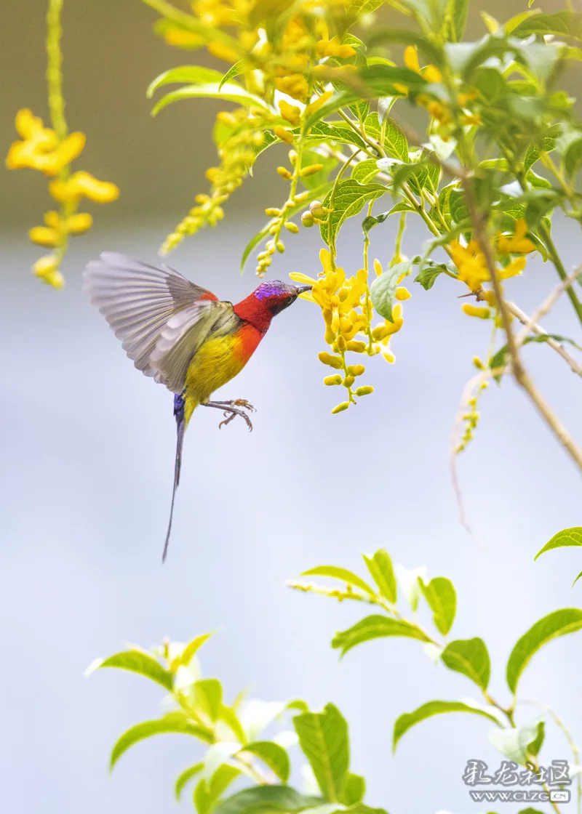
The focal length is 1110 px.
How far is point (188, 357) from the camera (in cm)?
41.6
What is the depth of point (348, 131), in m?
0.365
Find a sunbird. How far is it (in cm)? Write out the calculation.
Pixel: (183, 334)
Endpoints: (102, 254), (252, 427)
Apparent size = √((252 − 102)² + (427 − 254)²) = 229 px
True size ≈ 8.5 cm
Distance from the camera = focal length × true size / apparent size = 1110 × 8.5 / 229 = 41.2 cm
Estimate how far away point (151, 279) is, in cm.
40.5
